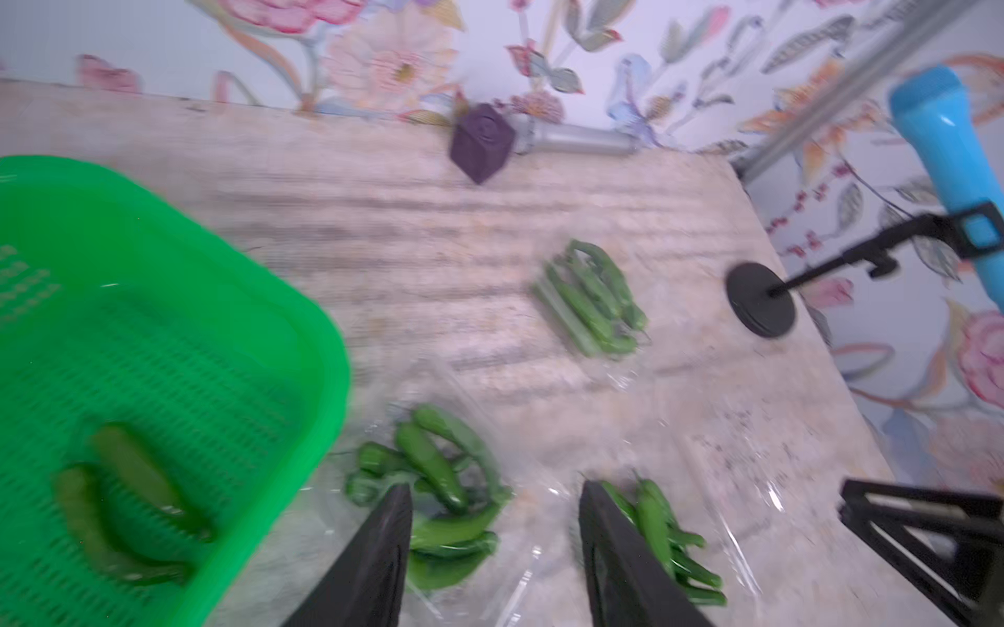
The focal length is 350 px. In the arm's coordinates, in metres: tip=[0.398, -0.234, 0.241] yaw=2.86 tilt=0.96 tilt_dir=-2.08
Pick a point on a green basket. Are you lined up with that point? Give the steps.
Green basket: pixel (179, 281)
Going straight down, the gripper lands at: (412, 496)
Gap right in the picture ≈ -0.187 m
Gap up in the picture ≈ 0.134 m
Picture right, in the arm's axes = (cos(yaw), sin(yaw)) = (cos(2.86), sin(2.86)) = (-0.961, 0.278)
Picture up, in the arm's axes = (-sin(yaw), cos(yaw)) = (-0.278, -0.961)
Move = gap right × picture right + gap up × picture up = -0.187 × (-0.961, 0.278) + 0.134 × (-0.278, -0.961) = (0.142, -0.181) m
Target = tip + move = (0.398, -0.234) + (0.142, -0.181) = (0.540, -0.415) m
Length of the move = √(0.142² + (-0.181)²) = 0.230 m
Lined up (within 0.02 m)? 0.230 ≥ 0.02, so no
